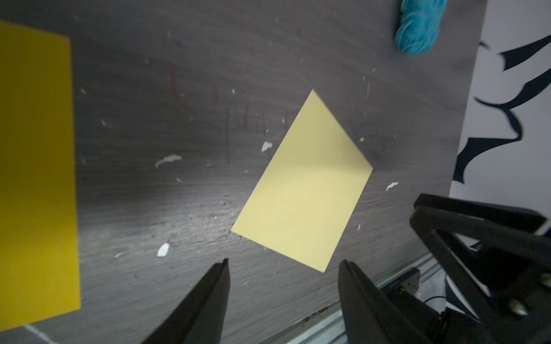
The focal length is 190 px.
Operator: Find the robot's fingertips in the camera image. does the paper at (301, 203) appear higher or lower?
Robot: higher
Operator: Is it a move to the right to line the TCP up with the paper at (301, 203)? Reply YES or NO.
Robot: YES
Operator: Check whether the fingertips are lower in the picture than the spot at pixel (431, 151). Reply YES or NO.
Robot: YES
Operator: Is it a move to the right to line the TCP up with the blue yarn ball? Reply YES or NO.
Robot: YES
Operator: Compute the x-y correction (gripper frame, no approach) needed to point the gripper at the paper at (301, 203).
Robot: right by 0.9 in; down by 1.5 in
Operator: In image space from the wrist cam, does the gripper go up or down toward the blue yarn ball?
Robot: up
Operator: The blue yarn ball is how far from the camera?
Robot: roughly 9.0 in
